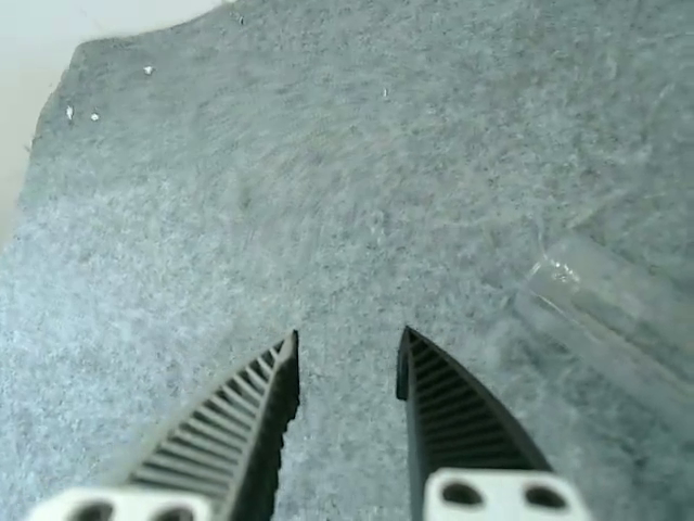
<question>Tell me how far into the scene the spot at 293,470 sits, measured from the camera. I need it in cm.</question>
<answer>24.7 cm</answer>
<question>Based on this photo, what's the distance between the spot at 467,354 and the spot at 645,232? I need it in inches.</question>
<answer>3.8 in</answer>
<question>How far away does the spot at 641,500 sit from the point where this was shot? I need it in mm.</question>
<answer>187 mm</answer>
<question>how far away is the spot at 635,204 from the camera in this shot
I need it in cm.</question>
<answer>22.8 cm</answer>
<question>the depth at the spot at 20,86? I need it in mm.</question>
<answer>562 mm</answer>
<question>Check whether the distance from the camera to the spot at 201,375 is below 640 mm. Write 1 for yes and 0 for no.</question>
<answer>1</answer>
